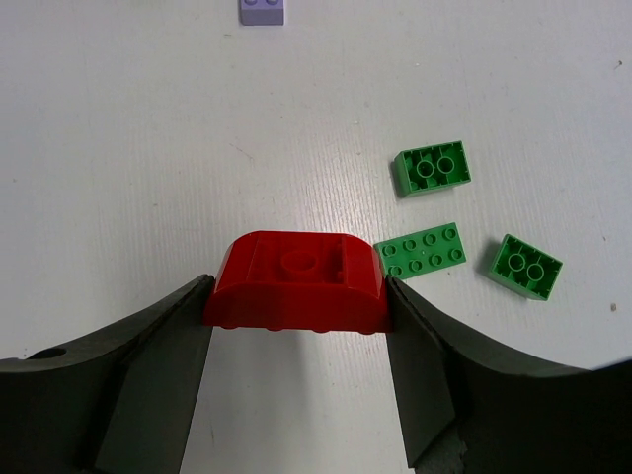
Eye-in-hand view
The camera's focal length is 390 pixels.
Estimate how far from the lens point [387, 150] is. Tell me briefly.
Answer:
Estimated at 304 millimeters.
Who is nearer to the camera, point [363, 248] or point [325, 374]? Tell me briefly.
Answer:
It looks like point [363, 248] is nearer.
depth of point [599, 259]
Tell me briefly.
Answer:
About 309 millimeters.
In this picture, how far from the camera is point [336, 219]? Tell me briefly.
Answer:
Approximately 296 millimeters.
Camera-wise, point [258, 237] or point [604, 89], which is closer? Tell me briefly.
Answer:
Point [258, 237] is closest.
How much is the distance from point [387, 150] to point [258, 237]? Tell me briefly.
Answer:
Around 194 millimeters.
